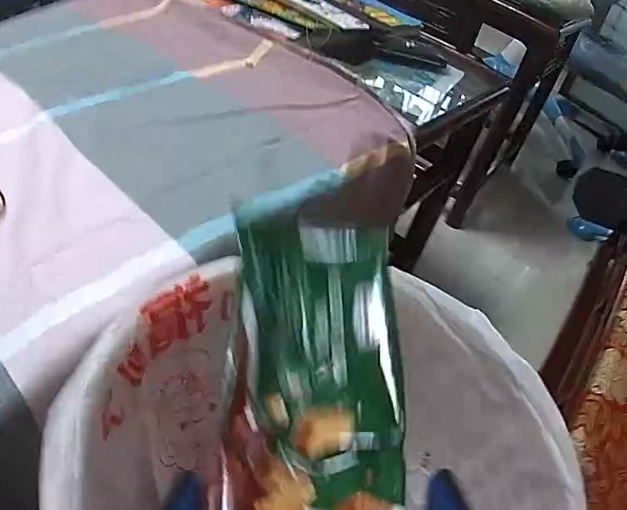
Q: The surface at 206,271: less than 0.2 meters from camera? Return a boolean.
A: false
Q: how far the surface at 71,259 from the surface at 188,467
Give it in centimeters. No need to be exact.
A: 16
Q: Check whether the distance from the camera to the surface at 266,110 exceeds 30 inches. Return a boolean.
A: false
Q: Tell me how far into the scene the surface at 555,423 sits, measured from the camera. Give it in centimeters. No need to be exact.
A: 26
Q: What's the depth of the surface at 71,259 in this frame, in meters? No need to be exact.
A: 0.29
